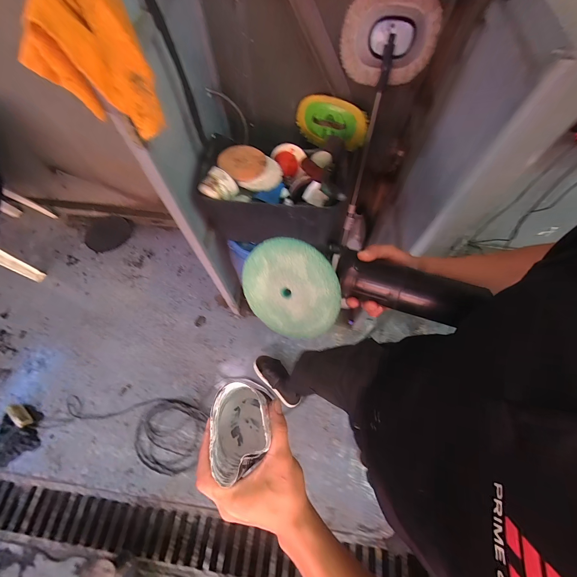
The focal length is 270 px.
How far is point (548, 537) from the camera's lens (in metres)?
0.143

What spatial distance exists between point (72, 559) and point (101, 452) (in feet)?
1.131

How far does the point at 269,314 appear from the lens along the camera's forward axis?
15.10 inches

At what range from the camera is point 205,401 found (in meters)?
1.217

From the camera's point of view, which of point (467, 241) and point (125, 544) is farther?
point (467, 241)

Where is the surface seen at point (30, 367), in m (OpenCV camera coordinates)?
(-1.235, 0.376, 1.272)

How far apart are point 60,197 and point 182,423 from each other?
144.5 centimetres

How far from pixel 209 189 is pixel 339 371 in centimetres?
59.7

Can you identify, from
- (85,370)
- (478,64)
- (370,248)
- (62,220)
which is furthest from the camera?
(62,220)

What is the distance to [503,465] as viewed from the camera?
174 mm

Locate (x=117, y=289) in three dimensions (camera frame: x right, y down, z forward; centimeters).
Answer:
(-91.6, 0.5, 142.6)

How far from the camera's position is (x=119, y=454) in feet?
3.712

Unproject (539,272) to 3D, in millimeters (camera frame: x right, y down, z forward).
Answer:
(230, -15, 244)

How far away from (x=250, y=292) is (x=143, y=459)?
1.173 m

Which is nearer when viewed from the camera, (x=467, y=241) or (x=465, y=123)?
(x=465, y=123)

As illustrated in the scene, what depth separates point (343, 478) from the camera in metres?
1.092

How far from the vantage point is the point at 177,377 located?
1260 mm

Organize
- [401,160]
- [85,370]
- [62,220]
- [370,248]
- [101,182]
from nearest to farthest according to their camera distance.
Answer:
[370,248] → [401,160] → [85,370] → [101,182] → [62,220]

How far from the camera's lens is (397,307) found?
388 millimetres

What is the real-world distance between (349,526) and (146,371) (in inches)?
42.53

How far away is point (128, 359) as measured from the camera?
128.7cm

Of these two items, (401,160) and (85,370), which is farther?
(85,370)

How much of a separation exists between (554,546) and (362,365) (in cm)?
45.7
